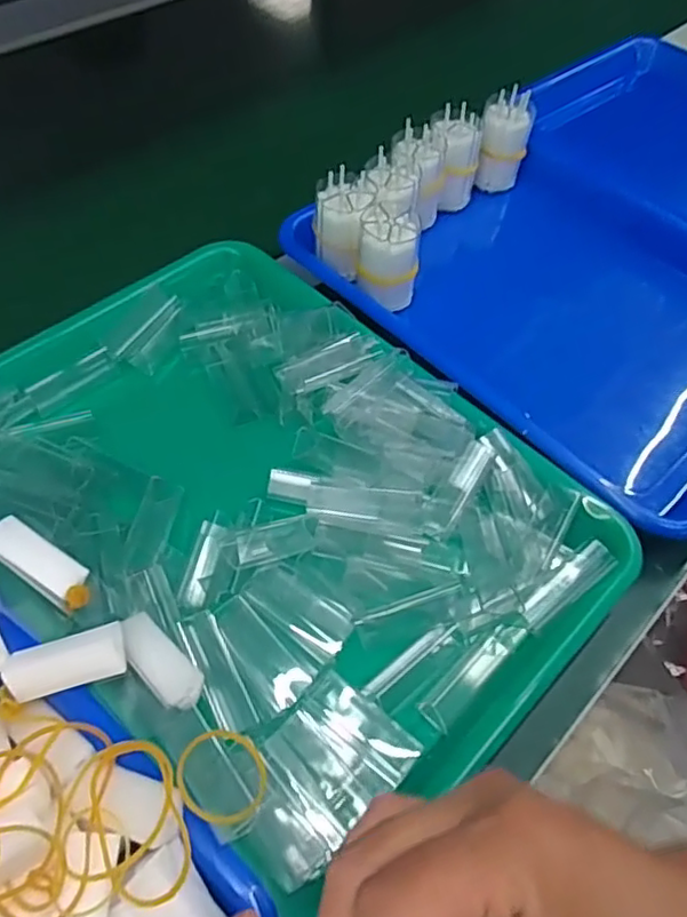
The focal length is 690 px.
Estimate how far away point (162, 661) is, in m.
0.287
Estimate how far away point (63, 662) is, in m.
0.272
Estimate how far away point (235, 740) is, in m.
0.260
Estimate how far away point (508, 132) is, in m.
0.517
